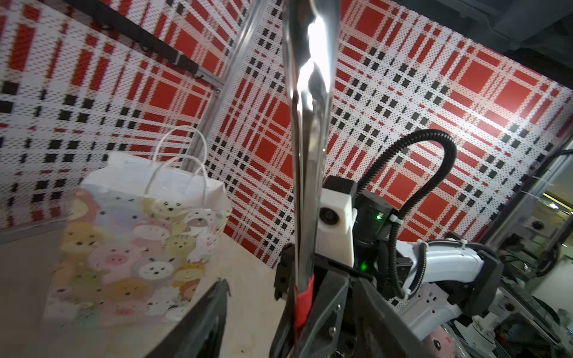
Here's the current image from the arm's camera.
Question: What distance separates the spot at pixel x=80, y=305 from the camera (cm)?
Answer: 31.3 cm

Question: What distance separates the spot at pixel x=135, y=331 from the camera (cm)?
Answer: 37.6 cm

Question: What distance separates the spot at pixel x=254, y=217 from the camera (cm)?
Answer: 81.0 cm

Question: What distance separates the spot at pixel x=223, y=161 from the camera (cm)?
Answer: 81.5 cm

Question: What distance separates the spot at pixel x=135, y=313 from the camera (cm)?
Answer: 36.6 cm

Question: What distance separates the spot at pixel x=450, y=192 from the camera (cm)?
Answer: 64.6 cm

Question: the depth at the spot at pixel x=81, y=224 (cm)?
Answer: 26.4 cm

